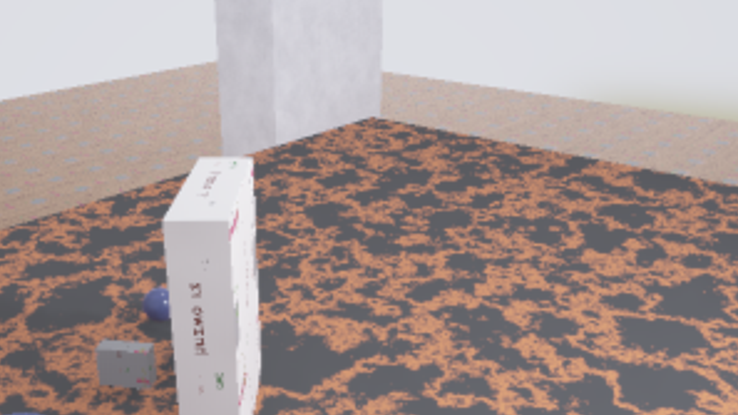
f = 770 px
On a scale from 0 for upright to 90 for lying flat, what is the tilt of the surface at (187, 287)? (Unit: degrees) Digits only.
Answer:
0
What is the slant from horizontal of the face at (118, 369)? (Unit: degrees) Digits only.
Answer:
90
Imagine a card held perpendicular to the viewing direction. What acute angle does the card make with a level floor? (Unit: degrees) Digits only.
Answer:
70
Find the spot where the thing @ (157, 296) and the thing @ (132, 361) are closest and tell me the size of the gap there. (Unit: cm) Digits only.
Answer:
11.0
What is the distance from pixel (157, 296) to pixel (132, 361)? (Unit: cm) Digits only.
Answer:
14.2
